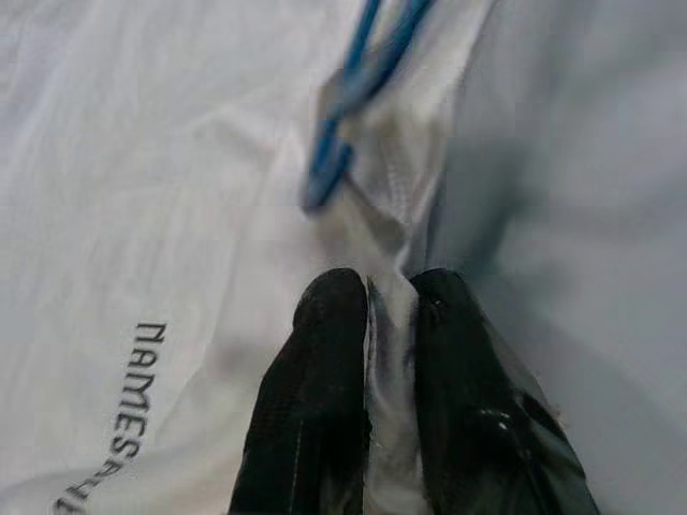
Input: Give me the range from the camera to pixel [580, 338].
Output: ~3.8 in.
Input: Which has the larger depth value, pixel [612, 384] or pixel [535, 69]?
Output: Pixel [535, 69].
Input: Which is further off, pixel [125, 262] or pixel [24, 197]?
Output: Pixel [24, 197].
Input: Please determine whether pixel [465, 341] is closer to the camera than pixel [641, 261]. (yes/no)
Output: Yes.
